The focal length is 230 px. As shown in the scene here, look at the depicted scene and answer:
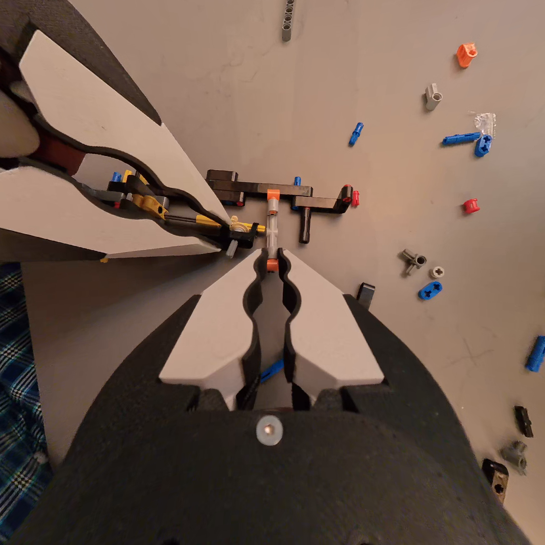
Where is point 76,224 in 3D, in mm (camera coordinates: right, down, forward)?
(-80, -19, 93)

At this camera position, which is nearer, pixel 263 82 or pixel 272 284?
pixel 272 284

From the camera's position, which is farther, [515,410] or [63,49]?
[515,410]

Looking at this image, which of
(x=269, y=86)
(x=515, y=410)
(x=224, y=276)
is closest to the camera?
(x=224, y=276)

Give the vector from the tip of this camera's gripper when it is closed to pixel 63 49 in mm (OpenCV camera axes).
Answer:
(-71, -60, -76)

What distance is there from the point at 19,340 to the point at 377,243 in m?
0.274

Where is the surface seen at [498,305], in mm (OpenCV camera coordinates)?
(152, 22, 153)

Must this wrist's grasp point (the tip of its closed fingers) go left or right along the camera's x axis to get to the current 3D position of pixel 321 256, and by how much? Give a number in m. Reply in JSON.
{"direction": "right", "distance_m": 0.035}

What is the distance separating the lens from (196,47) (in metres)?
0.193

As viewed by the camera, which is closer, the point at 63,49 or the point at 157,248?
the point at 63,49

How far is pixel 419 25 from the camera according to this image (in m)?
0.186

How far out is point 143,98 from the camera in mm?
95

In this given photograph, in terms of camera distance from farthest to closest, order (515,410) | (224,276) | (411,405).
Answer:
(515,410) → (224,276) → (411,405)

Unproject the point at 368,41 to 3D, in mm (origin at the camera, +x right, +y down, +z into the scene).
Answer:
(78, -188, 186)

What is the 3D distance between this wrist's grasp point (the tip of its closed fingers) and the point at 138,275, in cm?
10.1

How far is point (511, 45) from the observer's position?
0.179 meters

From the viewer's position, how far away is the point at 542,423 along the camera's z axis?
0.142m

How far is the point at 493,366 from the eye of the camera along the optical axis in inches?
5.83

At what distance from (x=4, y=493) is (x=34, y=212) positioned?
0.447 feet

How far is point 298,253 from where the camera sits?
0.166 m

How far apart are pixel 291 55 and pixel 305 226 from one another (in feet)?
0.489

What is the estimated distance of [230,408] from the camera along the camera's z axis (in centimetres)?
8.2

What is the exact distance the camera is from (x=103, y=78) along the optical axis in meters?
0.085

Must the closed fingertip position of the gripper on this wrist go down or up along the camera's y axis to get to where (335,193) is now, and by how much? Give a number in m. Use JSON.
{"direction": "up", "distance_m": 0.044}

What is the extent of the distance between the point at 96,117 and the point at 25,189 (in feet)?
0.119

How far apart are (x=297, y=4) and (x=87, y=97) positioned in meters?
0.217

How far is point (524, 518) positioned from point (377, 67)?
0.320 meters
